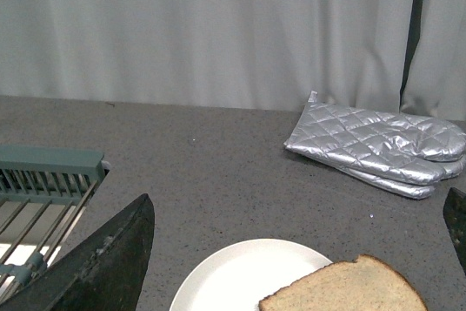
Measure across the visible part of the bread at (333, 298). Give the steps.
Actual span ≈ 14.4 cm
Opposite edges: (265, 298), (421, 298)
Apparent span = 421 - 265 = 156 px
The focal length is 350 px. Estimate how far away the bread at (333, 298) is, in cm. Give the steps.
Depth = focal length · actual span / apparent span = 350 · 14.4 / 156 = 32.3 cm
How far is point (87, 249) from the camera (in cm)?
7.3
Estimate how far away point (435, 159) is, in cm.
49.9
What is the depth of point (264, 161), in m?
0.527
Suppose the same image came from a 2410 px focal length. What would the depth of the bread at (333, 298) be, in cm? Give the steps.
Depth = focal length · actual span / apparent span = 2410 · 14.4 / 156 = 222.5 cm
